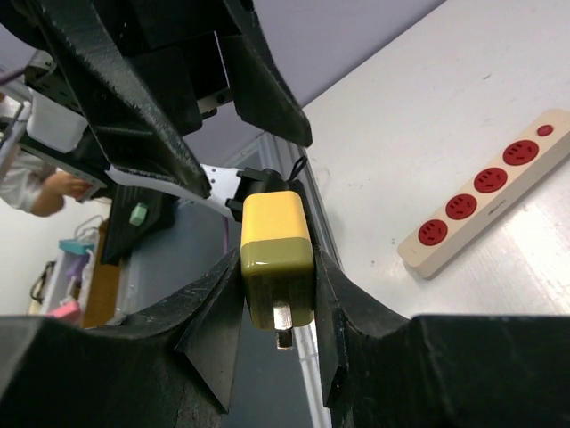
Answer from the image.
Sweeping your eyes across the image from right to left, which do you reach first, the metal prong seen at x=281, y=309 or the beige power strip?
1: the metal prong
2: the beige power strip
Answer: 2
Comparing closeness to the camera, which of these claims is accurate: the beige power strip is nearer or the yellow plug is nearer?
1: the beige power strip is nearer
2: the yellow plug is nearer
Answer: 2
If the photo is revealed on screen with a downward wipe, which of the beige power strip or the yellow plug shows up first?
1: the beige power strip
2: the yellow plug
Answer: 1
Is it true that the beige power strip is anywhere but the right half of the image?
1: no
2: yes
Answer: 1
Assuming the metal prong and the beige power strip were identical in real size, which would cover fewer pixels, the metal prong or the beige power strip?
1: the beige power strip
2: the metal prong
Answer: 1
